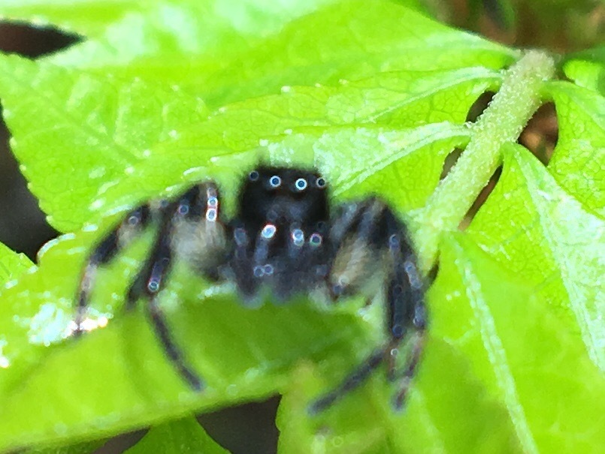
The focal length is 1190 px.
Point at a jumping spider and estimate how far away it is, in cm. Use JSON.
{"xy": [277, 258], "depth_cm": 3.9}
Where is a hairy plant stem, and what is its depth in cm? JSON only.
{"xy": [482, 151], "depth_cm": 3.9}
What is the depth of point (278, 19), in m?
0.05
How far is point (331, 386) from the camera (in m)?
0.03
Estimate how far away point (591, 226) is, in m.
0.04
